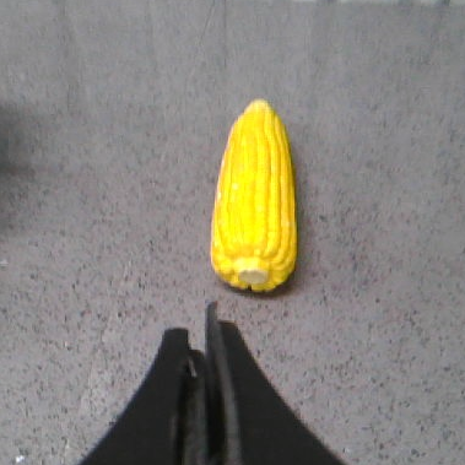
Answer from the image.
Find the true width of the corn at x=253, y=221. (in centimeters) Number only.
4.8
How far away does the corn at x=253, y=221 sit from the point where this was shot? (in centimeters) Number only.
35.1
